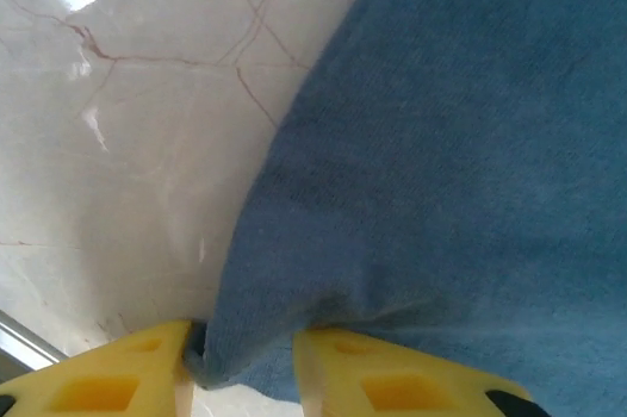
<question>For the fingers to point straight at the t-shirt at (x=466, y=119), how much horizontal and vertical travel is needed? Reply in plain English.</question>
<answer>30 mm to the right and 50 mm up to line up with the t-shirt at (x=466, y=119).</answer>
